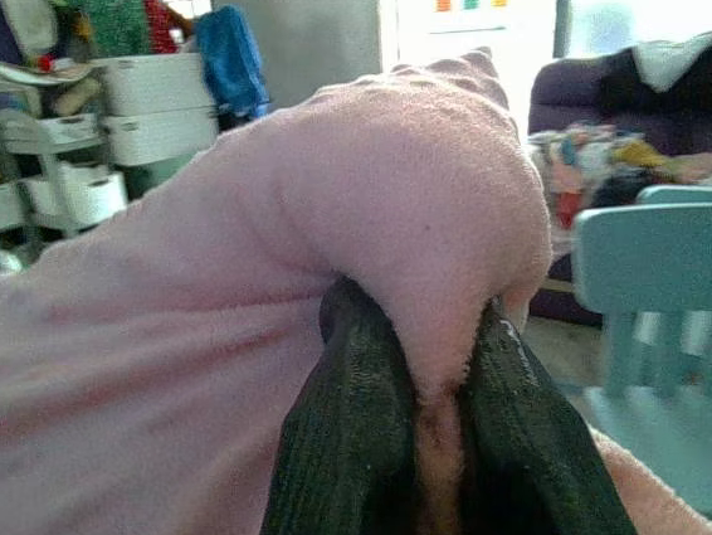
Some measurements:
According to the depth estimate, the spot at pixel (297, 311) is 11 cm from the camera.
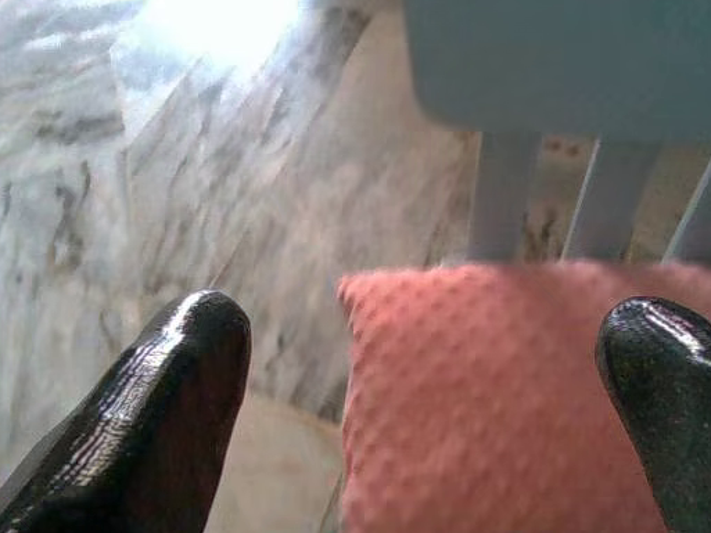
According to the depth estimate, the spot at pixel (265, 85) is 118 cm from the camera.
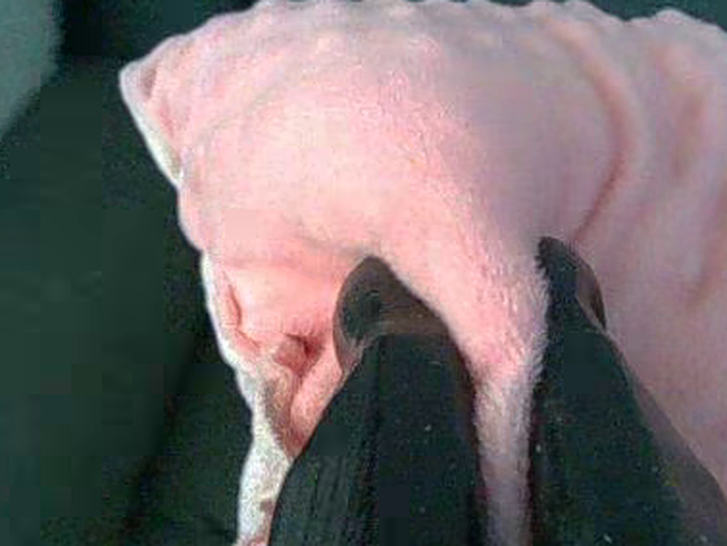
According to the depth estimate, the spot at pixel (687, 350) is 11 cm from the camera.
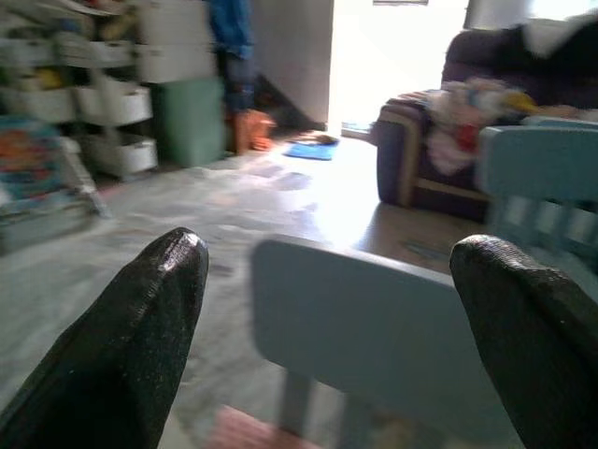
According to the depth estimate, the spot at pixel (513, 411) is 8 cm from the camera.
